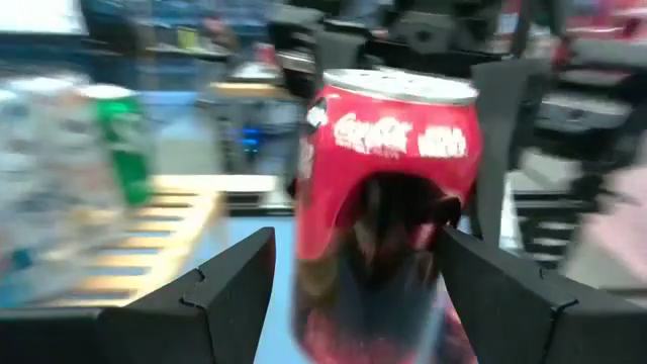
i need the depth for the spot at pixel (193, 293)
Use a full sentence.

In this image, the depth of the spot at pixel (193, 293) is roughly 2.5 in.

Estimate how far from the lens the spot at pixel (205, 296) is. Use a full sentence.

The camera's distance to the spot at pixel (205, 296) comes out to 2.4 in.

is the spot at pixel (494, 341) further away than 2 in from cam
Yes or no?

yes

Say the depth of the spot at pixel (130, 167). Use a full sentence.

The spot at pixel (130, 167) lies at roughly 12.9 in from the camera.

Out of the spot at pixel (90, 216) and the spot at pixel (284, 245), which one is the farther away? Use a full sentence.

Of the spot at pixel (90, 216) and the spot at pixel (284, 245), the more remote from the camera is the spot at pixel (284, 245).

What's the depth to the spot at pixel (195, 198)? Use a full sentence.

The picture puts the spot at pixel (195, 198) at a depth of 14.7 in.

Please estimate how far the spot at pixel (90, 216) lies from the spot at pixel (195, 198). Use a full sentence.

In the real scene, the spot at pixel (90, 216) and the spot at pixel (195, 198) are separated by 4.5 in, point to point.

